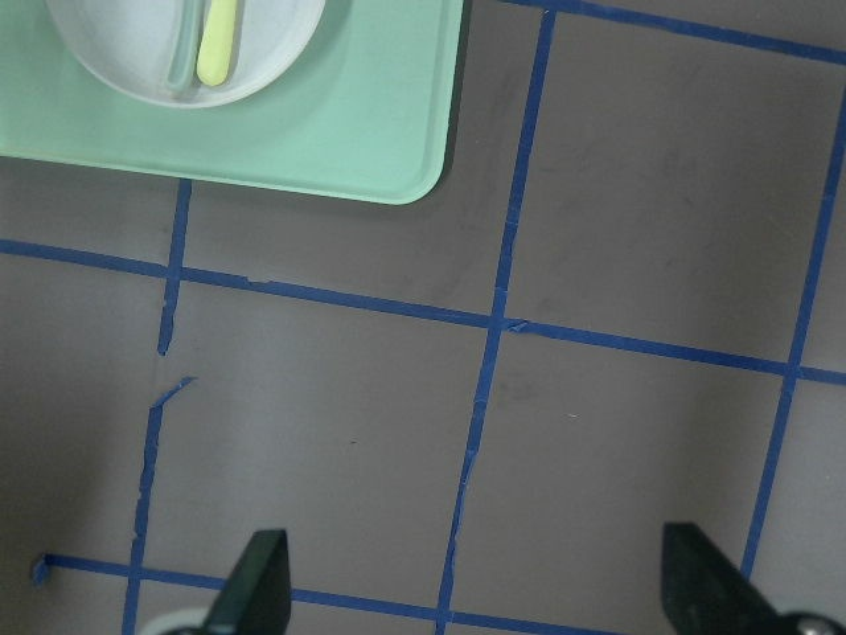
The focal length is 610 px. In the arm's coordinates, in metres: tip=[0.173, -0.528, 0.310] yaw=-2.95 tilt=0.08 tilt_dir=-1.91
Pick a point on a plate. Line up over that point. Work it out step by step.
Plate: pixel (122, 40)
Going straight down, the gripper lands at: (429, 381)
Offset right in the picture ~ -0.214 m
Offset up in the picture ~ 0.254 m
Picture right, in the arm's axes = (cos(yaw), sin(yaw)) = (cos(-2.95), sin(-2.95)) = (-0.982, -0.190)
Picture up, in the arm's axes = (-sin(yaw), cos(yaw)) = (0.190, -0.982)
Move = offset right * picture right + offset up * picture up = -0.214 * (-0.982, -0.190) + 0.254 * (0.190, -0.982) = (0.258, -0.209) m
Goal = tip + move = (0.173, -0.528) + (0.258, -0.209) = (0.431, -0.737) m
Distance to move = sqrt(0.258**2 + (-0.209)**2) = 0.332 m
Lined up already (within 0.02 m)? 0.332 >= 0.02, so no
